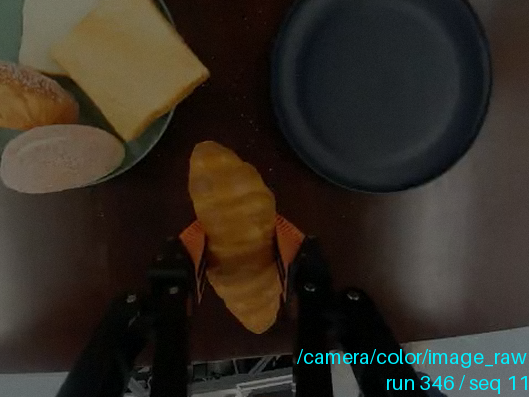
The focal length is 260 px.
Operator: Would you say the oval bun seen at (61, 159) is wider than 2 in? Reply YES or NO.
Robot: YES.
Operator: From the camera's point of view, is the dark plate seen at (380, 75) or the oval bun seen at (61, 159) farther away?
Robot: The dark plate.
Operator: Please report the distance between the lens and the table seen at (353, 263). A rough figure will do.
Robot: 13 in.
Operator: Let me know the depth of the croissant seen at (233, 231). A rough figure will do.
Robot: 6 in.
